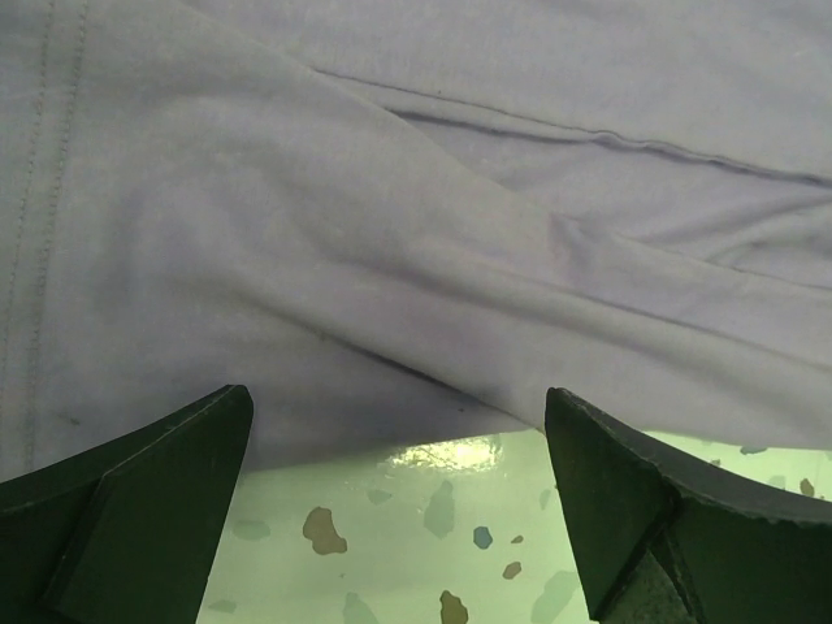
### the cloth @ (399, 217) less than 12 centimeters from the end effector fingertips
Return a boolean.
true

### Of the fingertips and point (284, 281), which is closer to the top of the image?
point (284, 281)

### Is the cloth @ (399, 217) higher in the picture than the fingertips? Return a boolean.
true

